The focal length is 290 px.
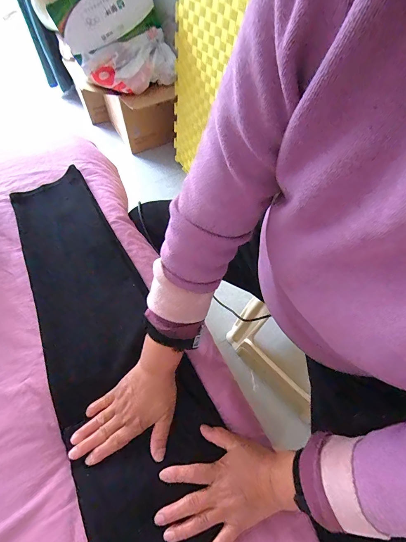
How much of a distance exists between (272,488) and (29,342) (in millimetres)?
412

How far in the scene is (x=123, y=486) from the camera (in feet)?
1.32

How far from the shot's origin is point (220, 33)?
0.86m

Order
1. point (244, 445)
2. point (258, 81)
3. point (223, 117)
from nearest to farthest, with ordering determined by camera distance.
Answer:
point (258, 81) → point (223, 117) → point (244, 445)

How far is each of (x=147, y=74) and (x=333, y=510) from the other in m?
1.39

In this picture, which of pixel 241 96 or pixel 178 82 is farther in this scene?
pixel 178 82

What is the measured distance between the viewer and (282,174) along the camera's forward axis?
0.23m

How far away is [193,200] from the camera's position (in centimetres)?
31.2

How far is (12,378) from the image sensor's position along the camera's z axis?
0.44 metres

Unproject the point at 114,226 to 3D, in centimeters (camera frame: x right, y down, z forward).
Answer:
(-16.9, -8.5, 55.9)

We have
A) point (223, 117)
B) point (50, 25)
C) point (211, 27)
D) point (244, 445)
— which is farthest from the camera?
point (50, 25)

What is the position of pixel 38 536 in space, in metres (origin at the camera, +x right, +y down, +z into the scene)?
(-0.203, 0.328, 0.360)

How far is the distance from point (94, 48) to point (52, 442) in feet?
4.19

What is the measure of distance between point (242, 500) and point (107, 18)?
4.557ft

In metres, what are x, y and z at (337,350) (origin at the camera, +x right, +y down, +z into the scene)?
(0.141, 0.083, 0.305)

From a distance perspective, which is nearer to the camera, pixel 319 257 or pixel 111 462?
pixel 319 257

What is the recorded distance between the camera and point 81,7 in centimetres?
95.4

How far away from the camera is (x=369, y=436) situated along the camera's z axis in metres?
0.31

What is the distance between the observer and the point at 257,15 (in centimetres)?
18.9

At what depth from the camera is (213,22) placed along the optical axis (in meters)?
0.86

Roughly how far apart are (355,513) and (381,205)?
0.29 metres

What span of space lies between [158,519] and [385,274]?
0.40 metres

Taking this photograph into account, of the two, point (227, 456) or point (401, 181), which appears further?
point (227, 456)
